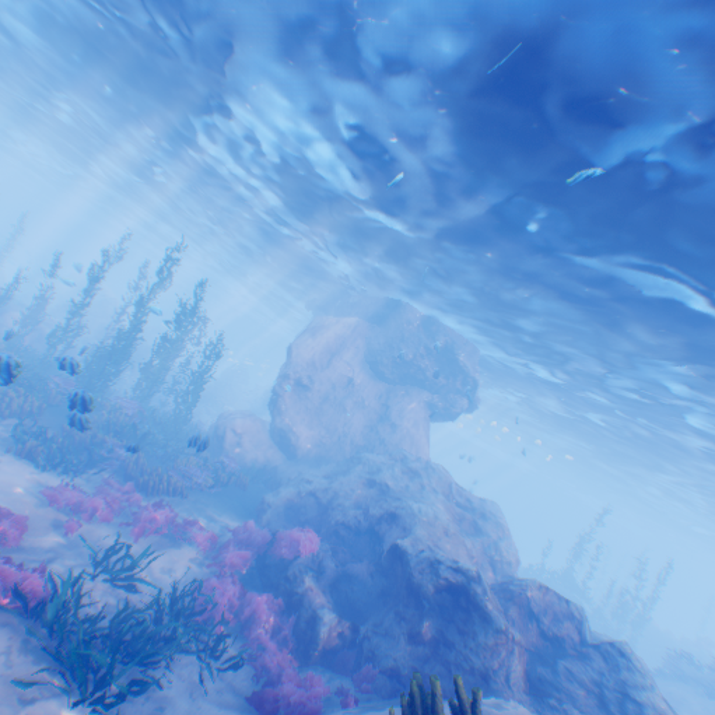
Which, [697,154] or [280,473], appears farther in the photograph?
[280,473]

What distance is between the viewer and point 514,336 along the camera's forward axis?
847 inches

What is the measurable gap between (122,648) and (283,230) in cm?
2091

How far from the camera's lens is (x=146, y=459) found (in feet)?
52.5

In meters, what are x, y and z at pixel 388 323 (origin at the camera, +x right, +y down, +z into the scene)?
(1.79, -1.88, 25.94)

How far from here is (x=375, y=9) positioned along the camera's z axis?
352 inches

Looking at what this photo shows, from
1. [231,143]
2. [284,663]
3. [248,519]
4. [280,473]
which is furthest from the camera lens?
[280,473]

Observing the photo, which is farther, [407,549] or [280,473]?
[280,473]

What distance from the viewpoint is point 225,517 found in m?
14.6

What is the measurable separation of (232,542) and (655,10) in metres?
14.1

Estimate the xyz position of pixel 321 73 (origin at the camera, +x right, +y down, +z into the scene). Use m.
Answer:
(-0.90, -7.09, 11.49)

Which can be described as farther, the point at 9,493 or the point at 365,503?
the point at 365,503

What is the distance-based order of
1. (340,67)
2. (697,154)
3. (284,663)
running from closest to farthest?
(697,154) → (284,663) → (340,67)

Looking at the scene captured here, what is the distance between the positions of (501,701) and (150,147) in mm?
26644

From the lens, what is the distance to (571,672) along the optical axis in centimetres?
965

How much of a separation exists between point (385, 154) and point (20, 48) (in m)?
18.7

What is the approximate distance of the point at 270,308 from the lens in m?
57.4

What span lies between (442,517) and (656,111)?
37.4 feet

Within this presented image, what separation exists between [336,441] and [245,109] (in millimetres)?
14715

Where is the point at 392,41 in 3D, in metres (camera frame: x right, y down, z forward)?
(0.72, -6.47, 9.43)

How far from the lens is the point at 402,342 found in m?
24.5

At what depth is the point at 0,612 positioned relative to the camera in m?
7.30

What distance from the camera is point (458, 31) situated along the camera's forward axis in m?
8.44
